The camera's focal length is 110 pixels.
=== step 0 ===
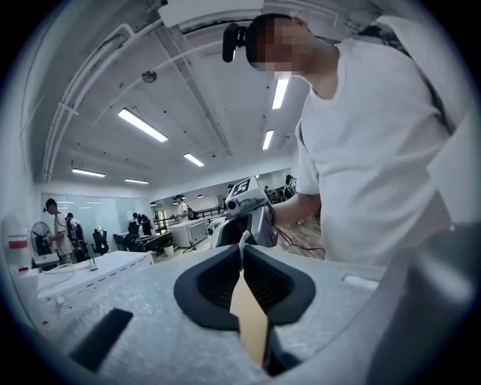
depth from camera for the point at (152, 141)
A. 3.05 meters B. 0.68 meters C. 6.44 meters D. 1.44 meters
A

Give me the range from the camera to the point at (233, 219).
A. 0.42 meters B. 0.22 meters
B

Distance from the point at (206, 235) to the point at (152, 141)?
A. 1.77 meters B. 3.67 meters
B

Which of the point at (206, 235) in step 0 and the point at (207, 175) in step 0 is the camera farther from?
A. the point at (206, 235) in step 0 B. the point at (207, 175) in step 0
B

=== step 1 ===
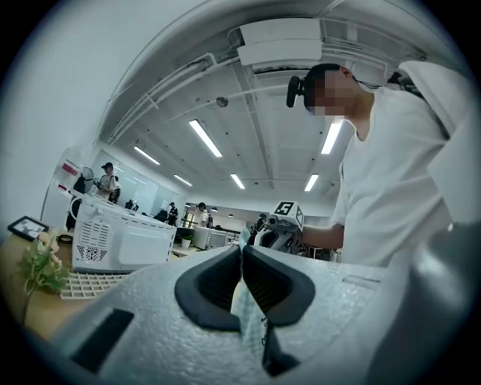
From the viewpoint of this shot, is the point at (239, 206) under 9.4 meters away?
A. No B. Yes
B

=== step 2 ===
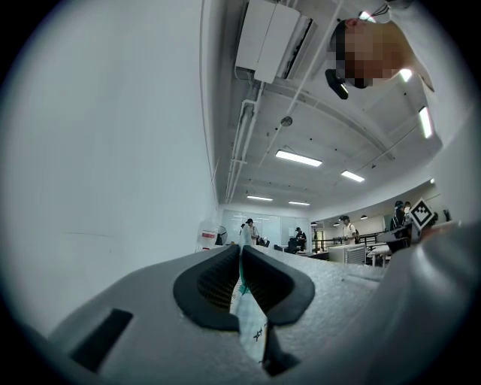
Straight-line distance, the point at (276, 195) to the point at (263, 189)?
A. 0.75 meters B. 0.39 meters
A

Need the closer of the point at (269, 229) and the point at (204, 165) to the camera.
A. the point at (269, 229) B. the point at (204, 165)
B

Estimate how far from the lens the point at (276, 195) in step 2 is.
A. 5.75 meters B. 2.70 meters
A

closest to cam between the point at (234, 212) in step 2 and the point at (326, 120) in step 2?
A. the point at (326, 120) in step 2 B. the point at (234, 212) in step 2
A

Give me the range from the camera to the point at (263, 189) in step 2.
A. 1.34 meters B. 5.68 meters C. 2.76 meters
B

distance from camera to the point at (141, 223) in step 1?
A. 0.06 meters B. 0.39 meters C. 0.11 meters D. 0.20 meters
B

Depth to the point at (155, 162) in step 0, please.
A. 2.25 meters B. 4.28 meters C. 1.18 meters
B

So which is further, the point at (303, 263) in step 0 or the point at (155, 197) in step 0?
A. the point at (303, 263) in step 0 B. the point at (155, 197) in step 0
B

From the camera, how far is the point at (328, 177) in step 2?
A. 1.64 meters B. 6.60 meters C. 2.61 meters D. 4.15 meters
D

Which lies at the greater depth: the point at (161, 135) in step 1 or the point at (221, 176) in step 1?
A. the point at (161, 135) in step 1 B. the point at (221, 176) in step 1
B

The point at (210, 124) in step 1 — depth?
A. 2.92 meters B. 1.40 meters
A

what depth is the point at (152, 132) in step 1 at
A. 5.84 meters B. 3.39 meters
B

